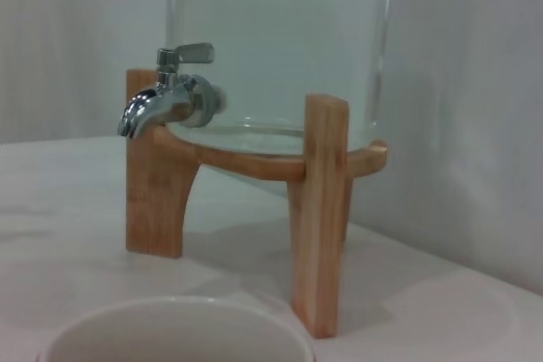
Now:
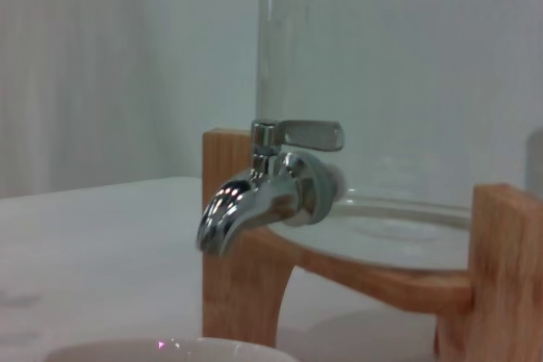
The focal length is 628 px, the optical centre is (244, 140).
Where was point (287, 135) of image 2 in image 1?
[180, 56]
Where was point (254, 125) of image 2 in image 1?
[159, 51]
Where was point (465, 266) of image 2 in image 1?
[301, 152]
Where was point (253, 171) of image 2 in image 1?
[158, 83]
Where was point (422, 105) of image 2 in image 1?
[274, 40]
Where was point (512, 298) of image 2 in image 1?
[323, 163]
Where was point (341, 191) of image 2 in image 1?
[223, 105]
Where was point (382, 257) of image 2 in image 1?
[248, 147]
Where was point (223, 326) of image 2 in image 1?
[142, 219]
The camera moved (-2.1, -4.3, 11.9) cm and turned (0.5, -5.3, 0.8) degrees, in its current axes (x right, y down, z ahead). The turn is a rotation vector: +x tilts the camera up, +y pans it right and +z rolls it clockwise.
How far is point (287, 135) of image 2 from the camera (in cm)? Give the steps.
Same point in image 1: (180, 56)
Lens distortion: small
Without the rotation = (180, 56) rotated by (-0.5, 5.3, -0.8) degrees = (237, 62)
Parallax in y = 62 − 135 = -73 px
Pixels from centre = 62 − 140 = -78 px
Depth = (focal length × move down − pixels from centre × move ahead) ÷ parallax = (628 × (-4.3) − (-78) × 11.9) ÷ (-73) = (-2700.4 − (-928.2)) ÷ (-73) = -1772.2 ÷ (-73) = 24.3 cm
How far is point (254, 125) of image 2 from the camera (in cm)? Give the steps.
Same point in image 1: (159, 51)
Lens distortion: small
Without the rotation = (159, 51) rotated by (-0.5, 5.3, -0.8) degrees = (216, 58)
Parallax in y = 58 − 125 = -67 px
Pixels from centre = 58 − 140 = -82 px
Depth = (focal length × move down − pixels from centre × move ahead) ÷ parallax = (628 × (-4.3) − (-82) × 11.9) ÷ (-67) = (-2700.4 − (-975.8)) ÷ (-67) = -1724.6 ÷ (-67) = 25.7 cm
